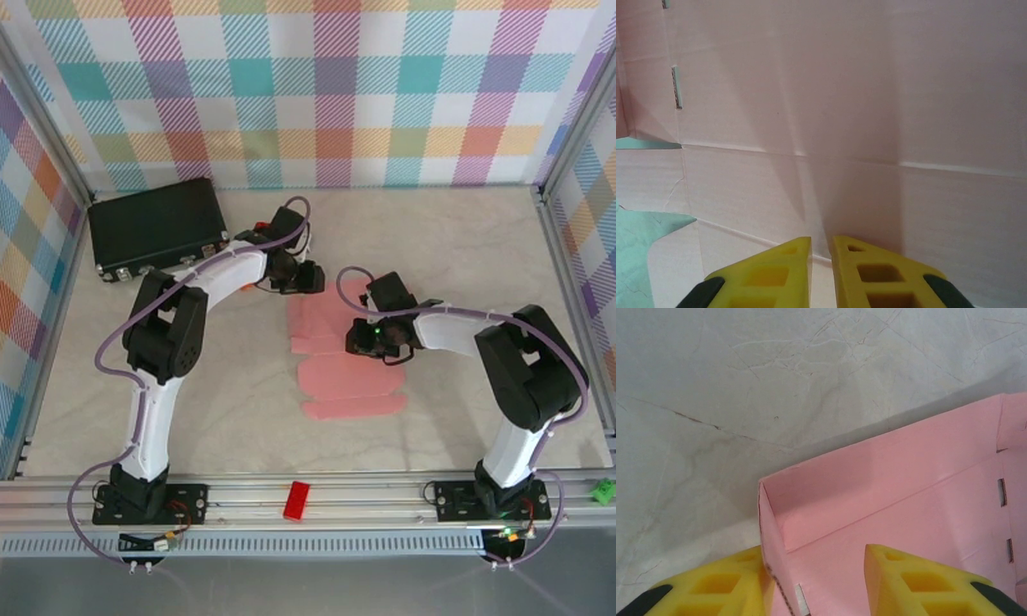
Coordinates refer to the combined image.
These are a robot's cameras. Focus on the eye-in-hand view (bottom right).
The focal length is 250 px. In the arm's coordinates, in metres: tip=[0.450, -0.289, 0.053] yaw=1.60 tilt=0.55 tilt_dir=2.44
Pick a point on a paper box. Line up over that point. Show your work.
Paper box: at (905, 501)
Where the gripper would land: (797, 534)
Offset right in the picture ≈ 0.061 m
Offset up in the picture ≈ 0.011 m
Picture right, in the arm's axes = (cos(yaw), sin(yaw)) = (cos(1.60), sin(1.60)) = (-0.029, 1.000)
Picture up, in the arm's axes = (-sin(yaw), cos(yaw)) = (-1.000, -0.029)
Move = offset right * picture right + offset up * picture up = 0.061 * (-0.029, 1.000) + 0.011 * (-1.000, -0.029) = (-0.013, 0.061) m
Target = tip + move = (0.450, -0.289) + (-0.013, 0.061) = (0.437, -0.228) m
Length of the move = sqrt((-0.013)^2 + 0.061^2) = 0.062 m
Lined up already (within 0.02 m)? 0.062 >= 0.02, so no
